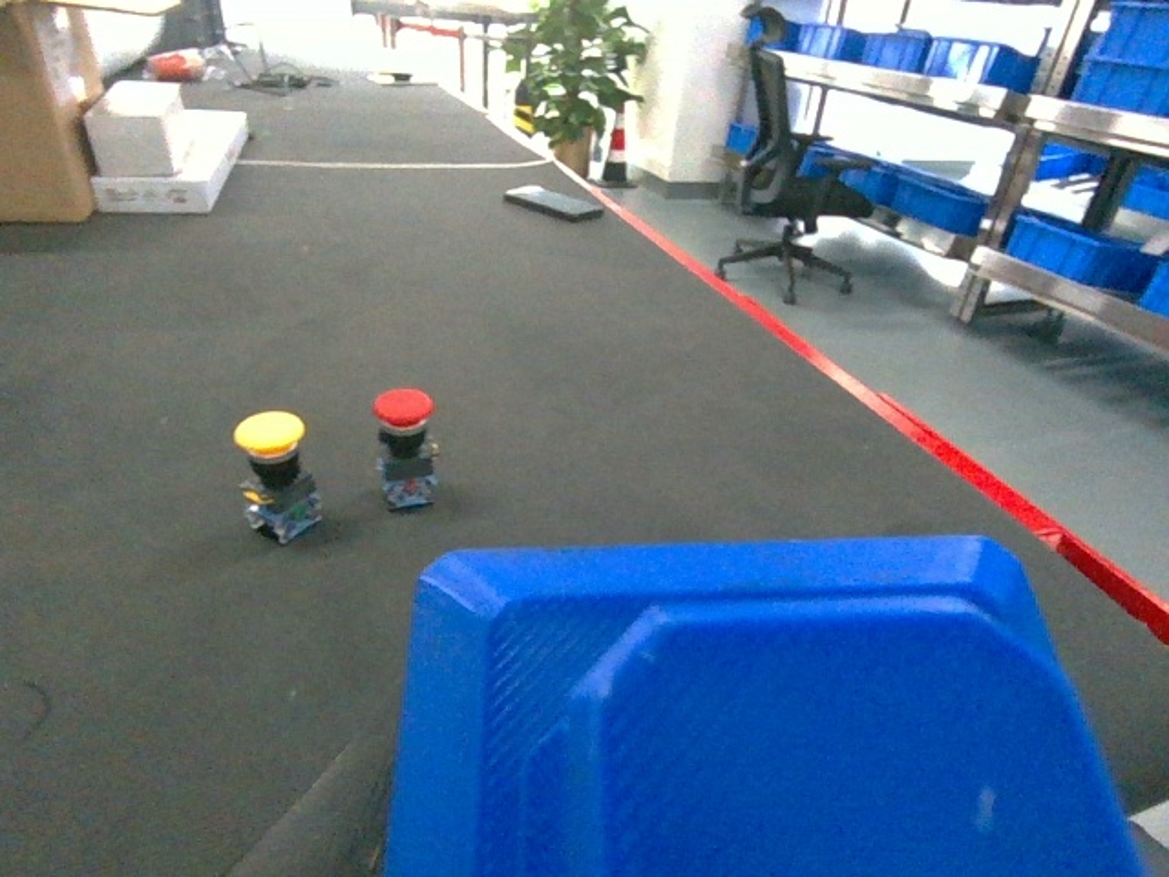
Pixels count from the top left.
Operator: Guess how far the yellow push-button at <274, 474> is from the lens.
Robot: It's about 453 millimetres away.
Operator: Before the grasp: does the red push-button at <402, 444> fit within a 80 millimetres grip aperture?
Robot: Yes.
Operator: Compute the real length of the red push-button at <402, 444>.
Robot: I'd guess 86 millimetres.
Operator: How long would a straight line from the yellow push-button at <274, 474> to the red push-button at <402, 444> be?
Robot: Close to 81 millimetres.
